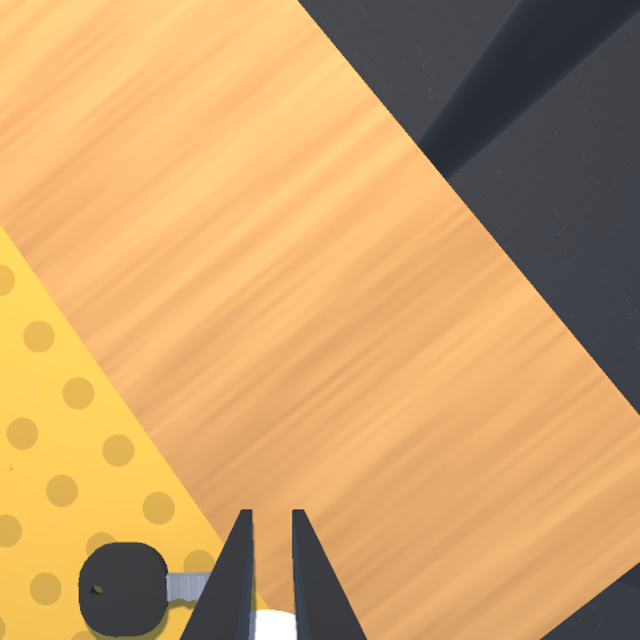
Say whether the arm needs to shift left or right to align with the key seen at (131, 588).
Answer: It's left for the key seen at (131, 588).
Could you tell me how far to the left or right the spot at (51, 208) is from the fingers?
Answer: Probably 7 cm to the left.
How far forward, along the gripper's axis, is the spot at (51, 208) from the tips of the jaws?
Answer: 1 cm from the fingertips.
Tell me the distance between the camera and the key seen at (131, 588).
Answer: Approximately 13 cm.
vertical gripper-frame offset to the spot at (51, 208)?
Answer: A correction of 10 cm up.
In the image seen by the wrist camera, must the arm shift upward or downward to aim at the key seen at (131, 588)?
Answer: It's down.
